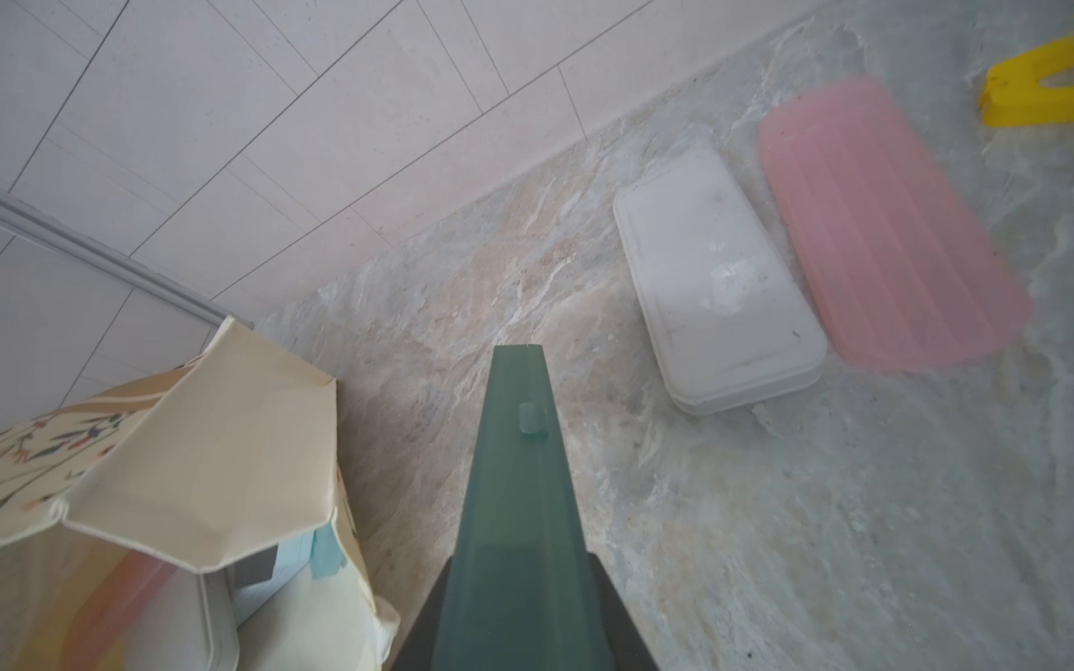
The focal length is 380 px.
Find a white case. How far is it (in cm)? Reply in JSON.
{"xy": [715, 279], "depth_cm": 26.2}
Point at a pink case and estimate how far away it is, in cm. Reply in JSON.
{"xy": [888, 232], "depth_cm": 24.0}
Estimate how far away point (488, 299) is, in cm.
41.5
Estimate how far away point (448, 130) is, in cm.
44.4
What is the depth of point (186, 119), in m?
0.449
